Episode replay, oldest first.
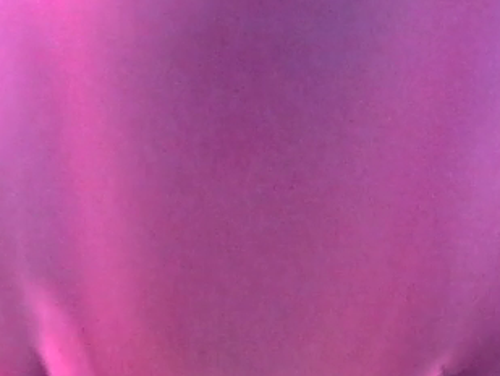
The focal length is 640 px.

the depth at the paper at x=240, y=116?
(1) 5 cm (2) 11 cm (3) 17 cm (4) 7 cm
(4) 7 cm

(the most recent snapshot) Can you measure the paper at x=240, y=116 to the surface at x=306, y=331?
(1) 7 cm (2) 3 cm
(2) 3 cm

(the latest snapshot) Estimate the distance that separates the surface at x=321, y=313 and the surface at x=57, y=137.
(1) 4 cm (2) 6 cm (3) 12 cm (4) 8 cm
(1) 4 cm

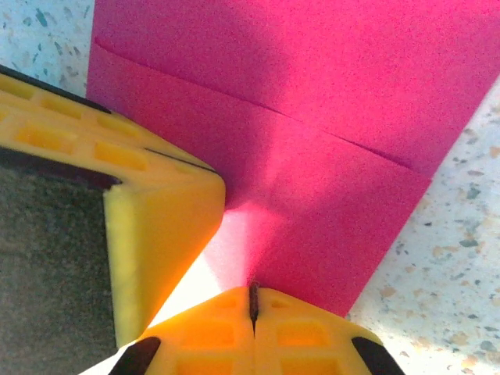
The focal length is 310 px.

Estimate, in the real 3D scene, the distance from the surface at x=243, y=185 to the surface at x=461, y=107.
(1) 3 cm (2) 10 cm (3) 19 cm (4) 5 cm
(4) 5 cm

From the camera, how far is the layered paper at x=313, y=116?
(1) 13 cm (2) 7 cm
(2) 7 cm

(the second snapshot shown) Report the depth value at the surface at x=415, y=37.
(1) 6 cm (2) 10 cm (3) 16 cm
(1) 6 cm

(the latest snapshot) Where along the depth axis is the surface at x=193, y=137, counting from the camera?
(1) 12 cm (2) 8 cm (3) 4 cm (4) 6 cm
(2) 8 cm

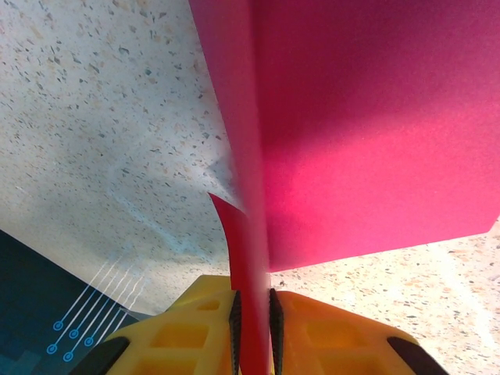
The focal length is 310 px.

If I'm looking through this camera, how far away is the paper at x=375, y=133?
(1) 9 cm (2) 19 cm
(1) 9 cm

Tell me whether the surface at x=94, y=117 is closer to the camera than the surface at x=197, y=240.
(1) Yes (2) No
(1) Yes

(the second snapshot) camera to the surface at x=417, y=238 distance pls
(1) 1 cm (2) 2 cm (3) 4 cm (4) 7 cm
(4) 7 cm

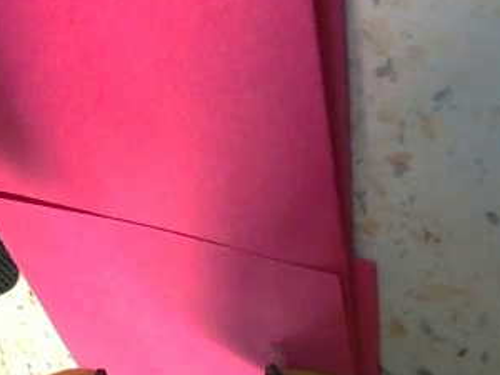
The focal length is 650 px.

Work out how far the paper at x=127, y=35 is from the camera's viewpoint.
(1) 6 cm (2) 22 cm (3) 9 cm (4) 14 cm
(3) 9 cm

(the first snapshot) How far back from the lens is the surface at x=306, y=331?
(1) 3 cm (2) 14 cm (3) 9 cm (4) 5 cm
(3) 9 cm

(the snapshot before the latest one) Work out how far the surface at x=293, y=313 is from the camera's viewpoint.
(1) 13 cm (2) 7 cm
(2) 7 cm

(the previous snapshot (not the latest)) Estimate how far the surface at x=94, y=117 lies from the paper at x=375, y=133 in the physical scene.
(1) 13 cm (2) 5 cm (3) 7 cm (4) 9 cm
(1) 13 cm

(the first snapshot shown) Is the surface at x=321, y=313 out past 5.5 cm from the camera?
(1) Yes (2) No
(1) Yes

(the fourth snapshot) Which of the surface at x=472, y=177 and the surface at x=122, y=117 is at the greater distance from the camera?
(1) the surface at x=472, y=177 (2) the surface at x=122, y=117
(2) the surface at x=122, y=117

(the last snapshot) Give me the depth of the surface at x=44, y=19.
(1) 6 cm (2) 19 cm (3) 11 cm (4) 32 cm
(3) 11 cm

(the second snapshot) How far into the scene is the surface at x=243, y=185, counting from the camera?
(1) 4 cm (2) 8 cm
(2) 8 cm

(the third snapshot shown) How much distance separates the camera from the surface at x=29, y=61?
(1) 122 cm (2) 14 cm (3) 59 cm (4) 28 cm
(2) 14 cm

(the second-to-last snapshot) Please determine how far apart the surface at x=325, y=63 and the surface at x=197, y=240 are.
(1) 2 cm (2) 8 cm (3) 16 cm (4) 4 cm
(3) 16 cm

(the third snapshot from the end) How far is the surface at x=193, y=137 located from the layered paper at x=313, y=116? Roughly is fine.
3 cm

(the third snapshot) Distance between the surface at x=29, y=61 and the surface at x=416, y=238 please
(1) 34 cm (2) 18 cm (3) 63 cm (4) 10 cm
(2) 18 cm

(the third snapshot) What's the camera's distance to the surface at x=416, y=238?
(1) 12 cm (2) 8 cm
(1) 12 cm

